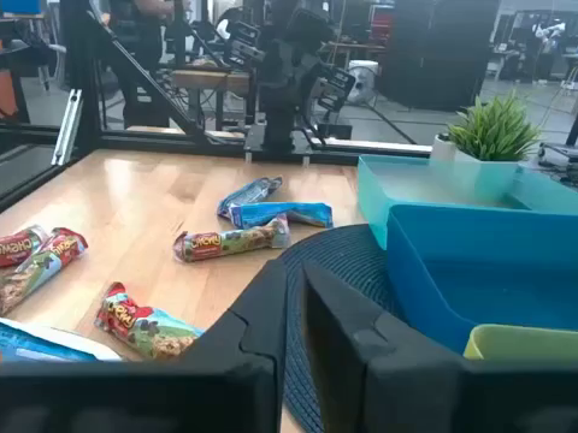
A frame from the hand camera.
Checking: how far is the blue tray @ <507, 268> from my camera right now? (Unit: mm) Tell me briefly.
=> The depth is 437mm.
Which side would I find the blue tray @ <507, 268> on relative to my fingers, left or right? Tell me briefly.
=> It's right for the blue tray @ <507, 268>.
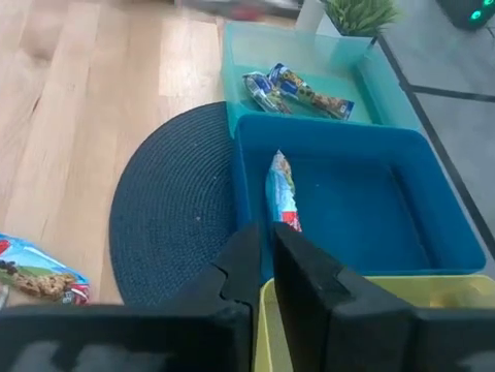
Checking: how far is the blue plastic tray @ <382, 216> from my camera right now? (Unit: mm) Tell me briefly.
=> The depth is 443mm.
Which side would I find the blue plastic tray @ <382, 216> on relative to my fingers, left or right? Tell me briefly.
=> It's right for the blue plastic tray @ <382, 216>.
